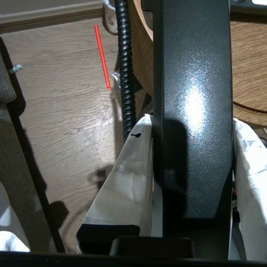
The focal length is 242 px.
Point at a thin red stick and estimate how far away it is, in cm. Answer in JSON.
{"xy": [102, 56], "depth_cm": 84.6}
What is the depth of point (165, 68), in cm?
9.9
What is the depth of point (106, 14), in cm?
77.7
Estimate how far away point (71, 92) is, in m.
0.815
